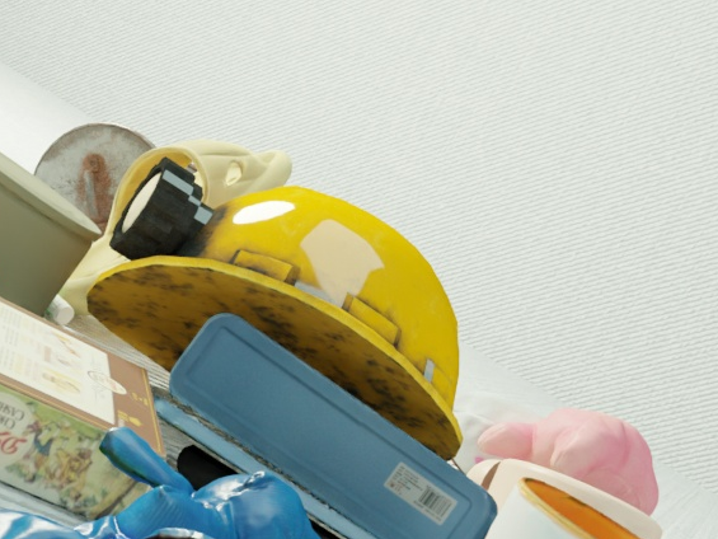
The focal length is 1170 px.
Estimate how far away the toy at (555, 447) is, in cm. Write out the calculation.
Opposite edges: (462, 416), (655, 475)
Actual size ~ 17.9 cm
Size in pixels = sqrt((655 - 462)**2 + (475 - 416)**2) = 202 px
Distance = focal length * actual size / size in pixels = 1170 * 17.9 / 202 = 103.7 cm
